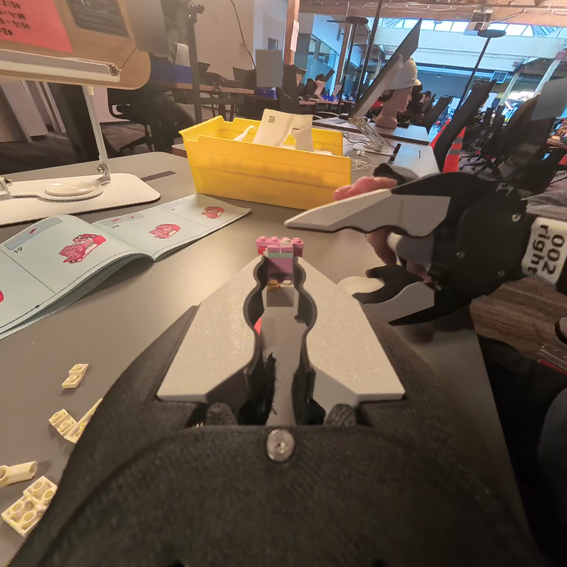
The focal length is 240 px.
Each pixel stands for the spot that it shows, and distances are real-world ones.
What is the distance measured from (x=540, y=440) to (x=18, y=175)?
0.836m

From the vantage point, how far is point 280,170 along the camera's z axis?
403mm

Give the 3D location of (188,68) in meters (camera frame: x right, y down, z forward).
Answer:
(-0.723, -1.634, 1.807)

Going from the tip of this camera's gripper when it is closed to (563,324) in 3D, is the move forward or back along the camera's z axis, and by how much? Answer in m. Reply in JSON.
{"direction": "forward", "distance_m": 0.245}

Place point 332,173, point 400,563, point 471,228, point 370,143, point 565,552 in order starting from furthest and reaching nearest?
point 370,143
point 332,173
point 565,552
point 471,228
point 400,563

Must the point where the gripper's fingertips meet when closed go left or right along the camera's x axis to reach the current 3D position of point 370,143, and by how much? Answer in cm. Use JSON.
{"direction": "right", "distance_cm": 42.0}

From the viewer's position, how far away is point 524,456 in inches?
9.52

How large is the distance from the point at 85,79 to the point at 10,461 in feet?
1.445

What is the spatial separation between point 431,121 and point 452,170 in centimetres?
110.3

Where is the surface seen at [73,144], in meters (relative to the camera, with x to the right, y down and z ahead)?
(-2.011, -1.329, 2.280)

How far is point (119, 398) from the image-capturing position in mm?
62

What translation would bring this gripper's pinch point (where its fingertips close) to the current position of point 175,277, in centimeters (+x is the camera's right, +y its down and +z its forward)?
(-11.8, 0.9, 10.8)

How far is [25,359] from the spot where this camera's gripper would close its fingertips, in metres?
0.200

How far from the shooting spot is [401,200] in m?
0.143

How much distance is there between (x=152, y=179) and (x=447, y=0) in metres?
6.647

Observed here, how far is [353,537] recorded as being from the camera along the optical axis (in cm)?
3.9

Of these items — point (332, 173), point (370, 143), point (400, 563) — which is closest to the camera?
point (400, 563)

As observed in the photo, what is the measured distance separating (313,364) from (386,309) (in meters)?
0.118

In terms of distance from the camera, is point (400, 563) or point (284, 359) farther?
point (284, 359)

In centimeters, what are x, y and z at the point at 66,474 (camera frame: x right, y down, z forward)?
(-4.6, 4.1, 5.1)

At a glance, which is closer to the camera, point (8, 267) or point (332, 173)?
point (8, 267)

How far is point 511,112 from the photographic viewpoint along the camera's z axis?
4.295 m

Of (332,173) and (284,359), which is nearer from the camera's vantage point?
(284,359)

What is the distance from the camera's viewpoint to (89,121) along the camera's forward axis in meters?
2.236

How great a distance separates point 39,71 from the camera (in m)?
0.289

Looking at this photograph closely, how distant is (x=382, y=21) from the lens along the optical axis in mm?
4945

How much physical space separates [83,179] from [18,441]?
453 mm
